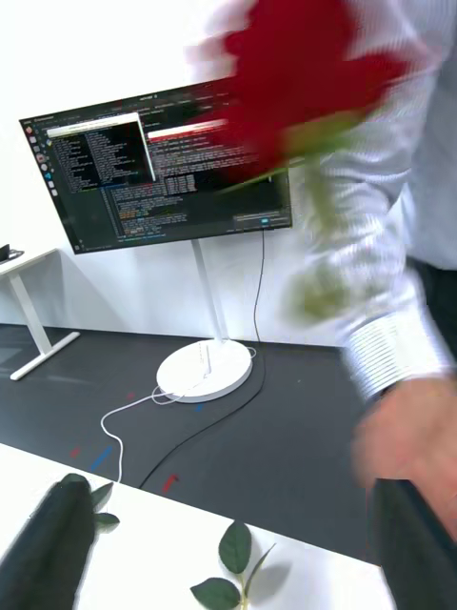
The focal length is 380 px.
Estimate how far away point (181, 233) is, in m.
1.785
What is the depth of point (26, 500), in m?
0.593
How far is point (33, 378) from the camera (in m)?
2.420
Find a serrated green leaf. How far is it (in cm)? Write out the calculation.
Pixel: (211, 594)
Opposite edges: (192, 593), (239, 593)
Apparent size = 239 − 192 = 47 px
Actual size ≈ 5.4 cm
Distance from the camera = focal length × actual size / apparent size = 380 × 5.4 / 47 = 43.7 cm
